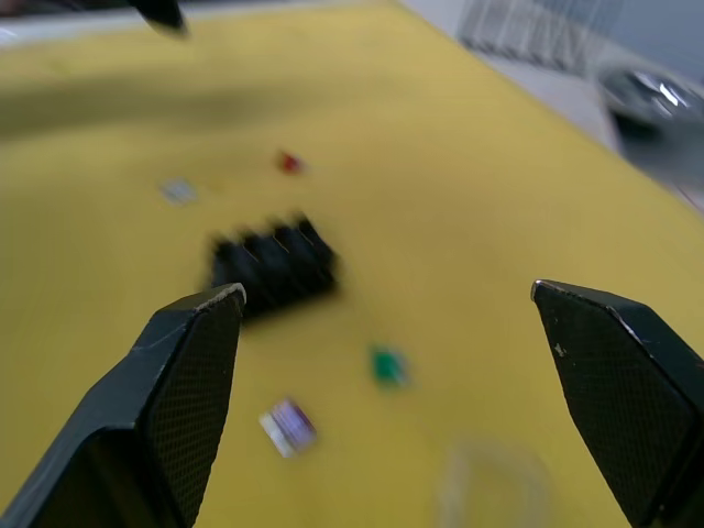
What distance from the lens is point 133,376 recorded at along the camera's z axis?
0.062 metres

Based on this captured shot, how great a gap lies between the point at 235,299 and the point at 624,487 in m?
0.083

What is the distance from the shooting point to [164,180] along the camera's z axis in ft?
1.005

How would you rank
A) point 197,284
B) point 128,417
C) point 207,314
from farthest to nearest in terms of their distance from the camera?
point 197,284, point 207,314, point 128,417

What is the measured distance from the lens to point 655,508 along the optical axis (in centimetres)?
6.5

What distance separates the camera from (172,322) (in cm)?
7.3

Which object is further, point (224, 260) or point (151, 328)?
point (224, 260)

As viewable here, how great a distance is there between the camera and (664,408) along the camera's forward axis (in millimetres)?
62

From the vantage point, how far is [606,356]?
7.5 centimetres

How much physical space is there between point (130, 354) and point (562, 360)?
0.084 m

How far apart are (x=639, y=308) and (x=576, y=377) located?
0.020 m

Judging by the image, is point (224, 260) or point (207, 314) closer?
point (207, 314)

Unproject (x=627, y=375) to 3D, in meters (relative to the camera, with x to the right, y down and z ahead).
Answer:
(0.045, 0.019, 0.070)

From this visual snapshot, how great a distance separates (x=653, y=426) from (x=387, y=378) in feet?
0.524

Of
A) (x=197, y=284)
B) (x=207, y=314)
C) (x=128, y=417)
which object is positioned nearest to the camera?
(x=128, y=417)

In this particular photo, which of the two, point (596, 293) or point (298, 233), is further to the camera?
point (298, 233)

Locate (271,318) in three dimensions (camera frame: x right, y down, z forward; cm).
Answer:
(-4.5, 3.1, 23.5)

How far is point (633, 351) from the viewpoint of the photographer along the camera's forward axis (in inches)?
2.69

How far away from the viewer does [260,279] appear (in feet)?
0.783

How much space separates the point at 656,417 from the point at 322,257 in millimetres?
203

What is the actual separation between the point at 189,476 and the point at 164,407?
16mm

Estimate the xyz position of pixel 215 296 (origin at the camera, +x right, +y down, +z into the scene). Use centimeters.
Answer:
(-2.9, 0.7, 8.9)

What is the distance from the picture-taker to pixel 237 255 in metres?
0.245
